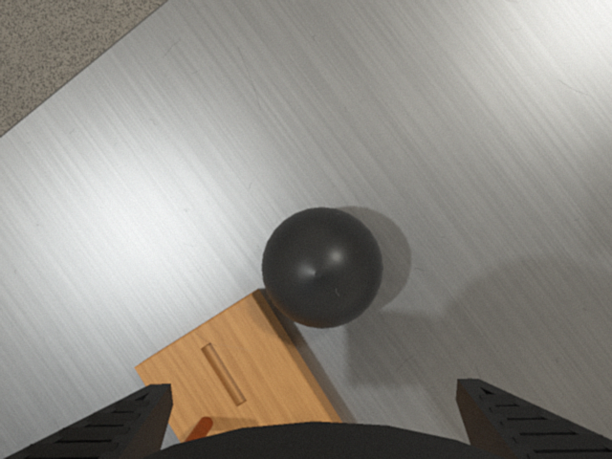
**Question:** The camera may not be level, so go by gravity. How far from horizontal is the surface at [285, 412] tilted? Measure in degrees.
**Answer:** About 0°.

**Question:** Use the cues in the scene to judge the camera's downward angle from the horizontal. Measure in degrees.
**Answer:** About 85°.

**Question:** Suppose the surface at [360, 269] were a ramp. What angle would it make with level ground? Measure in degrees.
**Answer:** About 37°.

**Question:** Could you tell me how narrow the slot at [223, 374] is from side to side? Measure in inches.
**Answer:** About 0.2 inches.

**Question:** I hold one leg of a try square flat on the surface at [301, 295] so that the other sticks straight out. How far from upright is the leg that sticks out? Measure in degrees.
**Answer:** About 24°.

